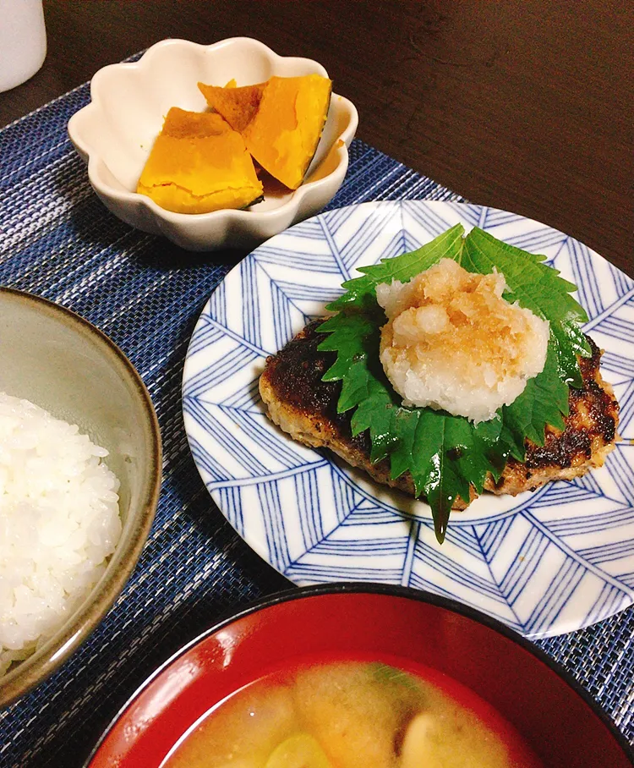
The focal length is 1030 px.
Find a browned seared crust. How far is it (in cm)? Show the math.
Position in the image: (333, 430)
Edge pixels: (262, 397), (612, 445)
Size in the image = √((612 - 262)² + (445 - 397)²) = 353 px
True size ≈ 13.2 cm
Depth = focal length × true size / size in the image = 1030 × 13.2 / 353 = 38.5 cm
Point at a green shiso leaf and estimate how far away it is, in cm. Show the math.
Position in the image: (440, 432)
Edge pixels: (392, 478), (527, 252)
Size in the image = √((527 - 392)² + (478 - 252)²) = 263 px
True size ≈ 9.8 cm
Depth = focal length × true size / size in the image = 1030 × 9.8 / 263 = 38.4 cm
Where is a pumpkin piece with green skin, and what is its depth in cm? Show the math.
Position in the image: (278, 122)
Edge pixels: (199, 86), (317, 144)
Size in the image = √((317 - 199)² + (144 - 86)²) = 131 px
True size ≈ 5.9 cm
Depth = focal length × true size / size in the image = 1030 × 5.9 / 131 = 46.4 cm
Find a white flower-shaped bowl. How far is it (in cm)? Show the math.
Position in the image: (175, 85)
Edge pixels: (73, 116), (345, 167)
Size in the image = √((345 - 73)² + (167 - 116)²) = 277 px
True size ≈ 12.7 cm
Depth = focal length × true size / size in the image = 1030 × 12.7 / 277 = 47.2 cm
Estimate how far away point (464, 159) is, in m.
0.52
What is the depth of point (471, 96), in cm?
56.5
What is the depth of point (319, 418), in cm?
38.5
